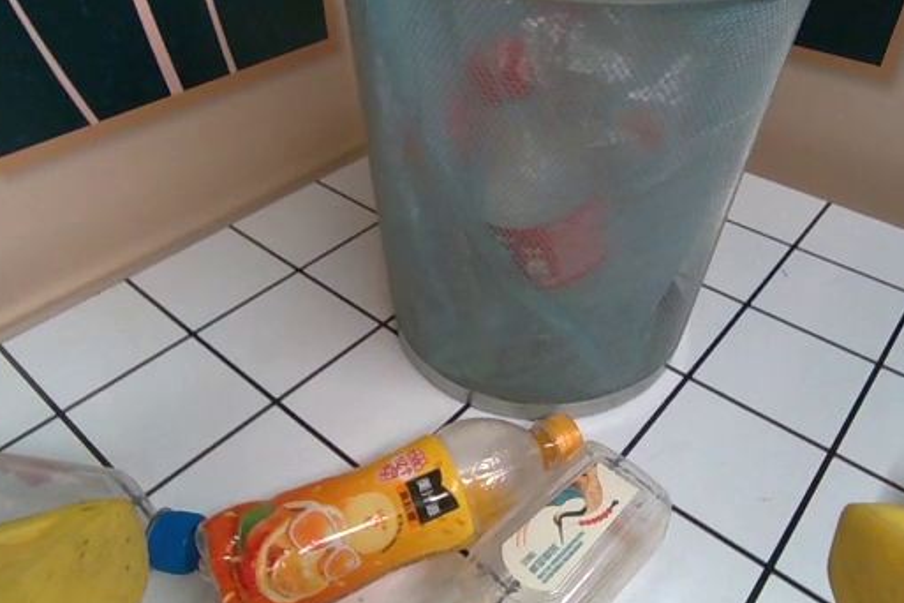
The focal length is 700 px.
- To separate the bottle at pixel (282,556) from the gripper, is it good advice to move the bottle at pixel (282,556) toward the camera image's right?
= no
- If the gripper swept sideways toward the bottle at pixel (282,556), which of its sides, right or left, would the gripper reach last, as seen from the camera?
= left
